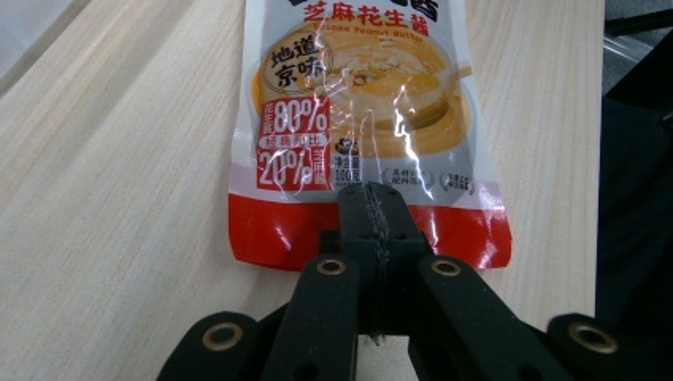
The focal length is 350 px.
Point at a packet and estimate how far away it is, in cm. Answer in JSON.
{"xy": [357, 113], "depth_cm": 10.9}
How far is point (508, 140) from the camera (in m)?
0.136
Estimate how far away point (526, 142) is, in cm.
13.8
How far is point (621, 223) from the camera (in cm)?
21.7
